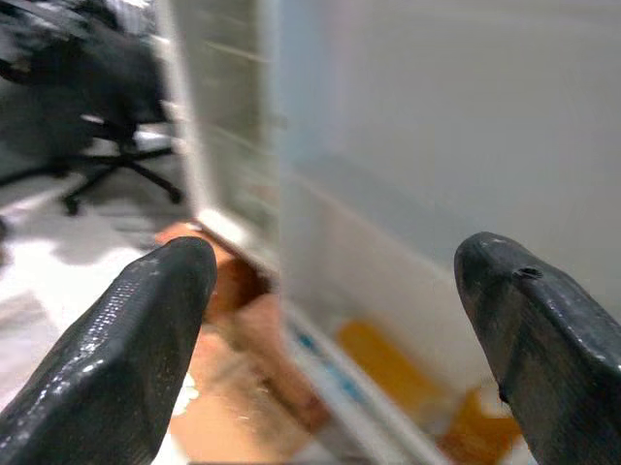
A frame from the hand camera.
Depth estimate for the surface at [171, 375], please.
7.4 cm
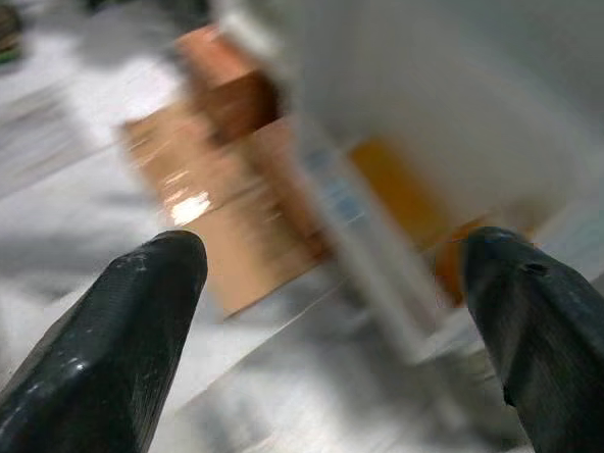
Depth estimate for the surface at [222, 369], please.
74.0 cm
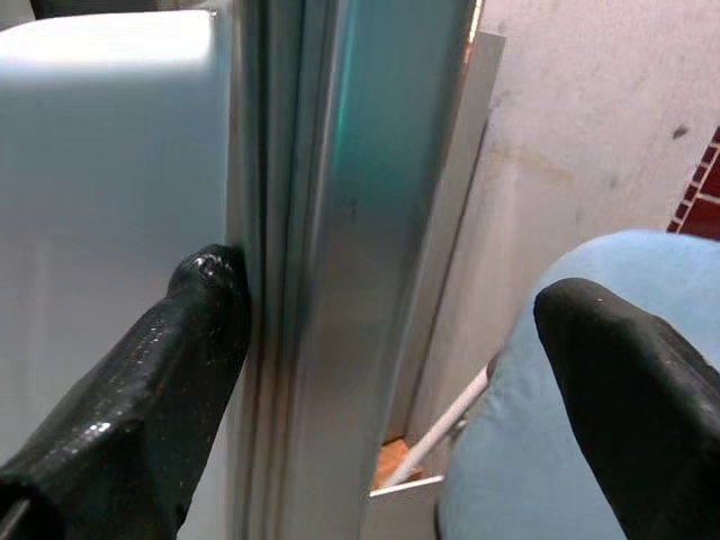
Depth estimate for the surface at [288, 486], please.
10.8 cm
